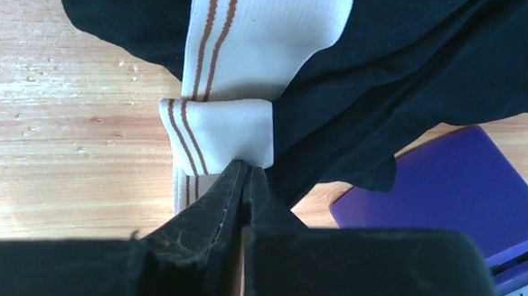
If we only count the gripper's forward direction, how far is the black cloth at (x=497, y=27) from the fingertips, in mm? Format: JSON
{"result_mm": 38}
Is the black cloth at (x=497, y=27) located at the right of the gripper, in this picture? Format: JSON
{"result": true}
